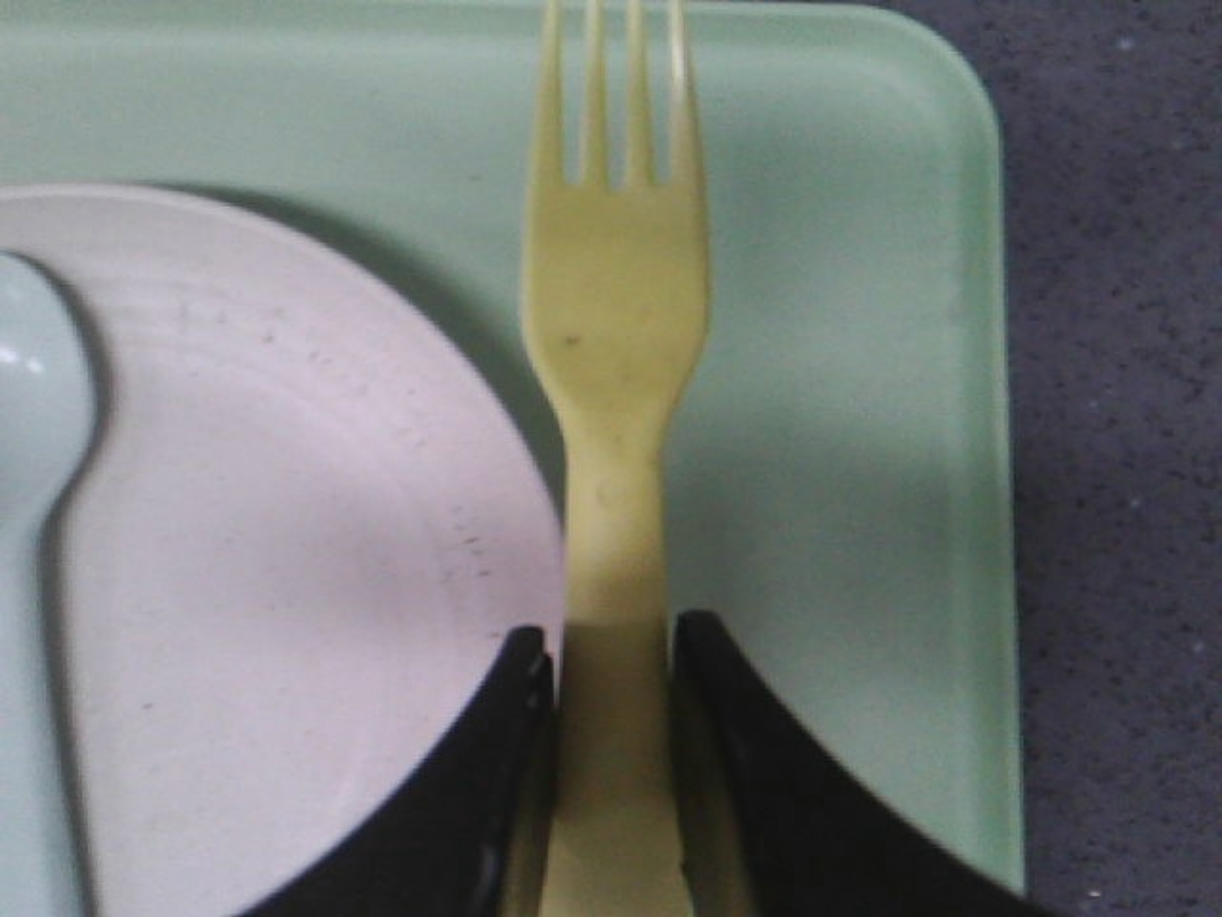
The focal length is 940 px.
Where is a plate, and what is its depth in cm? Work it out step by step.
Pixel: (308, 543)
Opposite edges: (61, 559), (542, 487)
Apparent span = sqrt((542 - 61)**2 + (559 - 487)**2) = 486 px
True span ~ 10.5 cm
Distance from the camera = focal length * true span / apparent span = 940 * 10.5 / 486 = 20.3 cm
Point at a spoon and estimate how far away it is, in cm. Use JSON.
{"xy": [48, 409], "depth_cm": 20.2}
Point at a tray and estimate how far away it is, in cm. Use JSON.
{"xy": [837, 459], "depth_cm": 21.7}
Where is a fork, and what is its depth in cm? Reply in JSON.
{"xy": [617, 249], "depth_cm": 12.4}
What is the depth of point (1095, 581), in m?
0.22
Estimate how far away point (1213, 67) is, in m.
0.24
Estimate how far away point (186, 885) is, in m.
0.20
